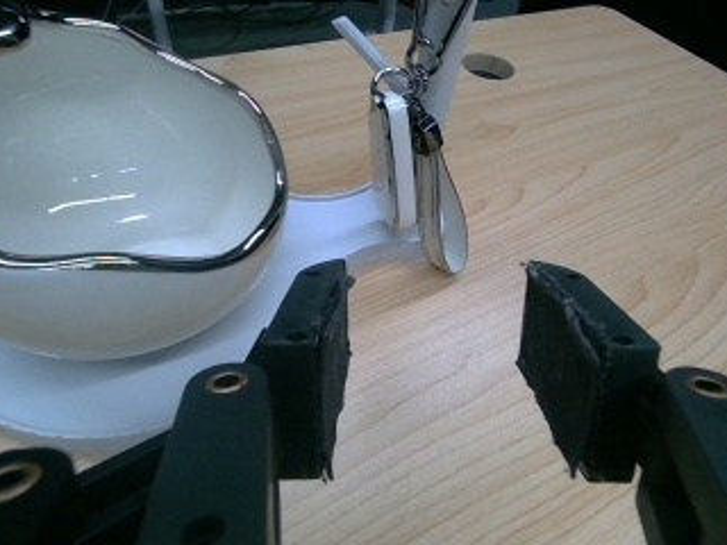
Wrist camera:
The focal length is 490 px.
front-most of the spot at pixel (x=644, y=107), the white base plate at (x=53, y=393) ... The white base plate at (x=53, y=393)
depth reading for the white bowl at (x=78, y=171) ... 224 mm
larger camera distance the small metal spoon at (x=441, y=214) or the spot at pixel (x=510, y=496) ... The small metal spoon at (x=441, y=214)
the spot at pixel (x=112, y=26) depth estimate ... 202 mm
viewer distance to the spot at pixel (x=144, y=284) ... 158 mm
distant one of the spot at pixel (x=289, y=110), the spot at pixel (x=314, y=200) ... The spot at pixel (x=289, y=110)
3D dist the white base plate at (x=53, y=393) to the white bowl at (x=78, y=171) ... 96 mm
